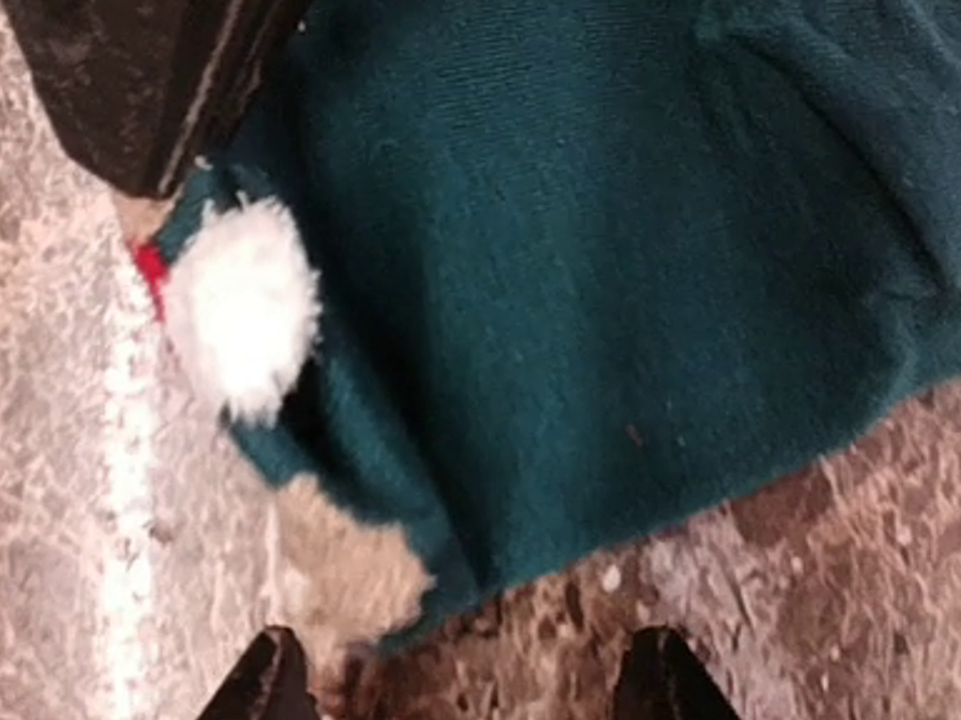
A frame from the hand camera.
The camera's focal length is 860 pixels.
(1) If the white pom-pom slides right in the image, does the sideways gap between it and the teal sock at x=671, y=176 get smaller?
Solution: yes
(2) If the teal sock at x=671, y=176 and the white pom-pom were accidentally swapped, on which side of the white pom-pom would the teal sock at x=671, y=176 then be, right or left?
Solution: left
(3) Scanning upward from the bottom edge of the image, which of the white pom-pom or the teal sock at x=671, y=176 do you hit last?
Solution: the teal sock
